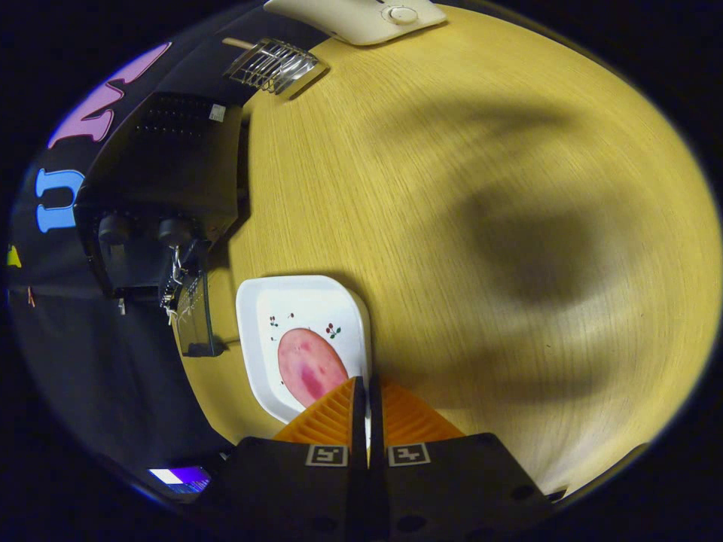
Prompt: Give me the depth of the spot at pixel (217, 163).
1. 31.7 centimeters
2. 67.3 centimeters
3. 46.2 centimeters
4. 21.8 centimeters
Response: 4

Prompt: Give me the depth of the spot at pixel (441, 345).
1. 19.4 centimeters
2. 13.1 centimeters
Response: 2

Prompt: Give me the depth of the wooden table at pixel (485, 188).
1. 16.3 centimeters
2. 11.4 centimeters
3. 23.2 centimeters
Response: 2

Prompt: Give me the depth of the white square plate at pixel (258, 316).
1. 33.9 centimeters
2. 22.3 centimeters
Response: 2

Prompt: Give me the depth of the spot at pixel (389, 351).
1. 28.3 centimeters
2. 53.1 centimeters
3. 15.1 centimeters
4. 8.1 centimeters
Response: 3

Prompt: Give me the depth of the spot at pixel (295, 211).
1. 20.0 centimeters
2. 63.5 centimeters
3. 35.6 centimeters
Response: 1

